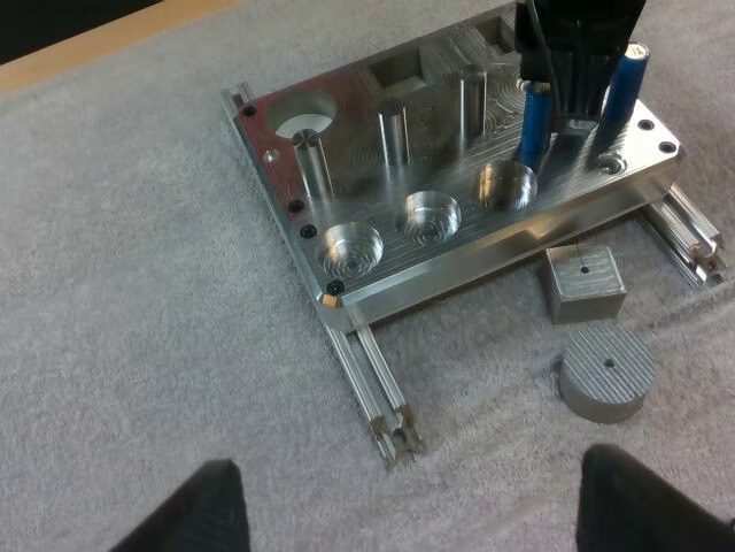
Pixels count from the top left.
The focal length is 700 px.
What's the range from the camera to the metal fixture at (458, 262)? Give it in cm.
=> Approx. 41.7 centimeters
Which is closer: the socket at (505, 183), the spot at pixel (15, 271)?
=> The socket at (505, 183)
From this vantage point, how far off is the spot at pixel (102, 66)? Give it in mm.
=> Approx. 616 millimeters
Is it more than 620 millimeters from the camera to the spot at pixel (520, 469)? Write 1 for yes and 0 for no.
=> 0
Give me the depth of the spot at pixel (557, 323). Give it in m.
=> Approx. 0.438 meters
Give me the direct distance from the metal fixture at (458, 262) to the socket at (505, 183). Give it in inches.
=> Approx. 2.4 inches
